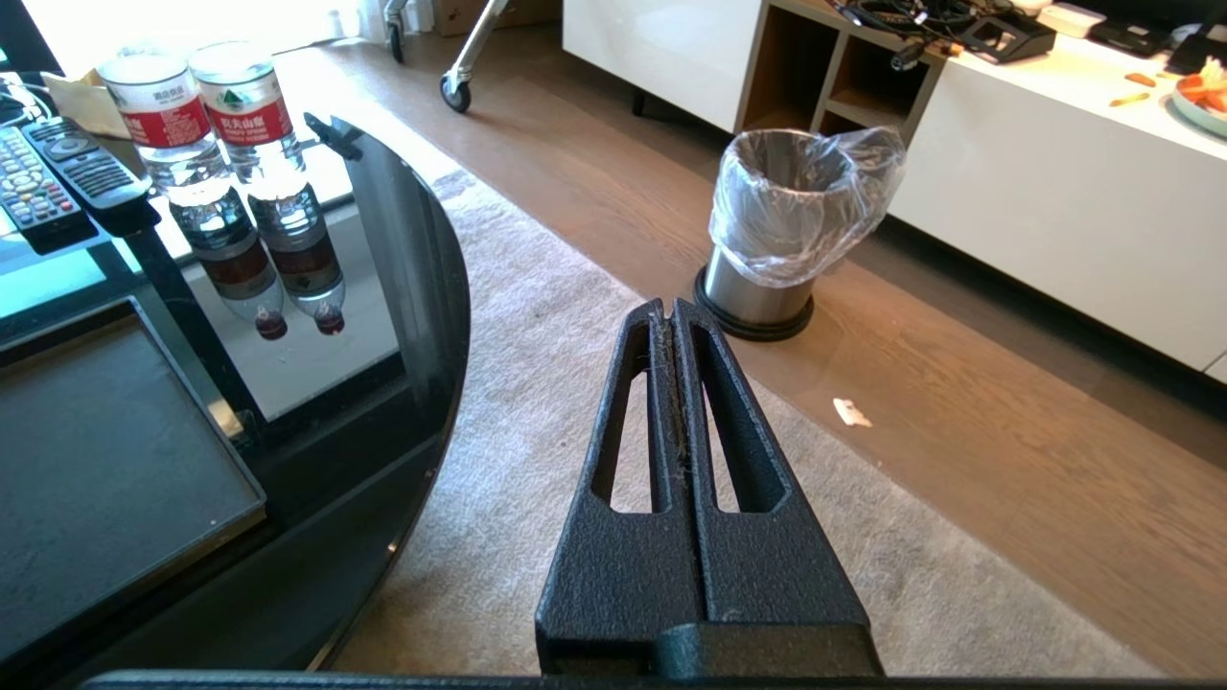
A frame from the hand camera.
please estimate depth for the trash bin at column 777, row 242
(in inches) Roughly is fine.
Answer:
Somewhere near 38 in.
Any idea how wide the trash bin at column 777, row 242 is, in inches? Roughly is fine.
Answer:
Approximately 9 in.
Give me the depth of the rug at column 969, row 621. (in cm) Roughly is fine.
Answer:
Its depth is about 82 cm.
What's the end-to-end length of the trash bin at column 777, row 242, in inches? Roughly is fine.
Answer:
It comes to about 14 in.
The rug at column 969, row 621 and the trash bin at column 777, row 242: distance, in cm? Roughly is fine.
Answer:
Just about 58 cm.
